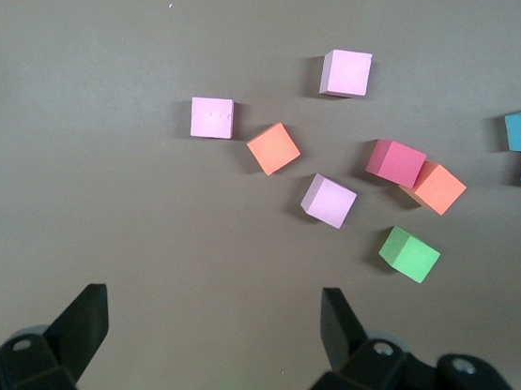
Sweeping across the picture rightward, which of the pink block located at (327,202) or the green block located at (406,253) gets touched first? Answer: the pink block
To carry something from the green block located at (406,253) over to the pink block located at (327,202), which direction in the camera image does the arm travel, right or left? Answer: left
